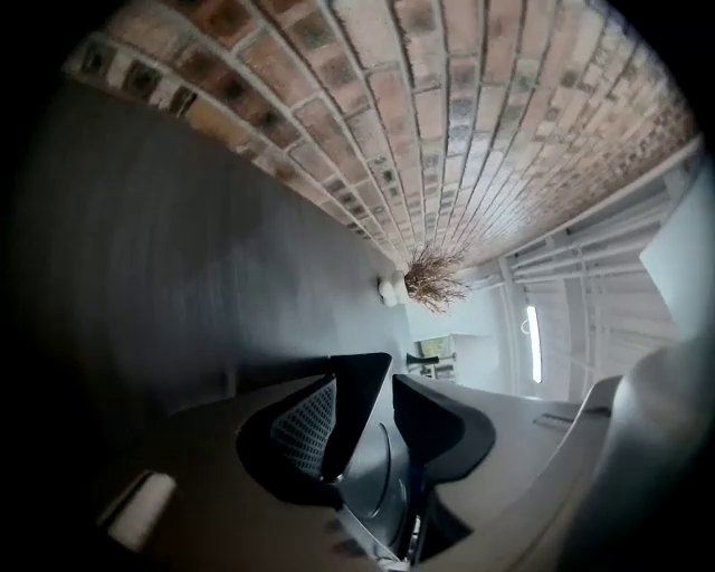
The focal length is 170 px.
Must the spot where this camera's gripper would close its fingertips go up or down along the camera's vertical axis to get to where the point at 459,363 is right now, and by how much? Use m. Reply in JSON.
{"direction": "down", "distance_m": 0.237}

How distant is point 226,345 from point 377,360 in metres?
0.142

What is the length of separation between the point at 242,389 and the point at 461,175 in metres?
0.649

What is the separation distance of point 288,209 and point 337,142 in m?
0.195

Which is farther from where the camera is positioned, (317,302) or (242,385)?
(317,302)

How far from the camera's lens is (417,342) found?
3711mm

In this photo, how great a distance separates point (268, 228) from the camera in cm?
16.5

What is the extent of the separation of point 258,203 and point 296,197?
8.3cm

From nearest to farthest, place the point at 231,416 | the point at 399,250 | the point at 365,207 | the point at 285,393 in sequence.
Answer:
1. the point at 231,416
2. the point at 285,393
3. the point at 365,207
4. the point at 399,250

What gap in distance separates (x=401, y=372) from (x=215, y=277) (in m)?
0.614

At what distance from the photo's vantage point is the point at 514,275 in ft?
7.949

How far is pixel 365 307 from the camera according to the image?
0.387m

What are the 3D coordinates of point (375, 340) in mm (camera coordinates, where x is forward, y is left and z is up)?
(397, -34, -128)

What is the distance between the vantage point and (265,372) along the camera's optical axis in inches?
4.92

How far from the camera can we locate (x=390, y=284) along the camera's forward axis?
50.8 cm

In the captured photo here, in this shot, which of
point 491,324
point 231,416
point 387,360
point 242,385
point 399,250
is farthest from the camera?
point 491,324

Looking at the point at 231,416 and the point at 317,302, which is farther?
the point at 317,302

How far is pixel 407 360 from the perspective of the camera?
69.4cm

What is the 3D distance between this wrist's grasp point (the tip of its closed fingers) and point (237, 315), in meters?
0.112

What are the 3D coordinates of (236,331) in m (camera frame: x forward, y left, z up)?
(0.112, 0.098, -0.034)

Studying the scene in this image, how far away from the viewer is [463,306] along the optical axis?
3.277 meters

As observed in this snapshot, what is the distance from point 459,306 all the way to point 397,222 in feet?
10.914

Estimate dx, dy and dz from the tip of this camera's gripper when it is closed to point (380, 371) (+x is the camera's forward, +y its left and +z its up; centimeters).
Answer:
(5.2, -1.1, -3.3)

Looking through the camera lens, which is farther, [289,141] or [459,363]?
[459,363]

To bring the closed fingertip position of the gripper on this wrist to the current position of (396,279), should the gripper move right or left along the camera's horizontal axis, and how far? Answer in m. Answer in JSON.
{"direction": "right", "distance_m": 0.095}

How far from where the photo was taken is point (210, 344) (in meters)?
0.090

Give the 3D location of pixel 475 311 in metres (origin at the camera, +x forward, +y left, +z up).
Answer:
(3.183, -2.406, -0.505)
